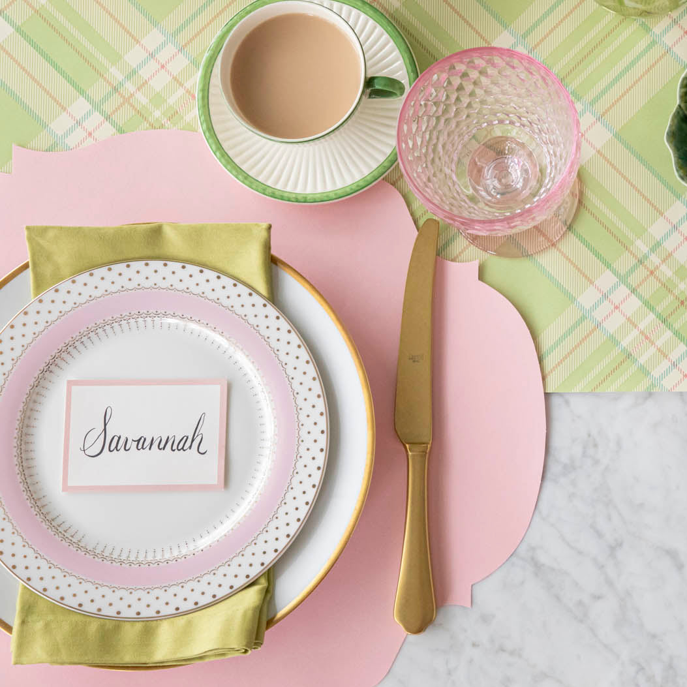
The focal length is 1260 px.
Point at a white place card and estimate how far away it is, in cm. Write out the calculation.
Pixel: (144, 435)
Edges: (64, 438), (224, 431)
Size in the image = √((224 - 64)² + (438 - 431)²) = 160 px
True size ≈ 9.0 cm
Depth = focal length × true size / size in the image = 1260 × 9.0 / 160 = 70.9 cm
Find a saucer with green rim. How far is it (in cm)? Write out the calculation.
Pixel: (329, 151)
Edges: (233, 175), (405, 40)
Size in the image = √((405 - 233)² + (175 - 40)²) = 219 px
True size ≈ 12.8 cm
Depth = focal length × true size / size in the image = 1260 × 12.8 / 219 = 73.6 cm
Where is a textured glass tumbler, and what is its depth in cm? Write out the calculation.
Pixel: (493, 149)
Edges: (449, 55), (538, 250)
Size in the image = √((538 - 449)² + (250 - 55)²) = 214 px
True size ≈ 12.3 cm
Depth = focal length × true size / size in the image = 1260 × 12.3 / 214 = 72.4 cm
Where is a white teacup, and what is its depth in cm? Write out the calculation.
Pixel: (325, 15)
Edges: (224, 44), (404, 89)
Size in the image = √((404 - 224)² + (89 - 44)²) = 186 px
True size ≈ 10.4 cm
Depth = focal length × true size / size in the image = 1260 × 10.4 / 186 = 70.5 cm
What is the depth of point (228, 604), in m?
0.693
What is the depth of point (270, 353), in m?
0.703
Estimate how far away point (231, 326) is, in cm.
70.5
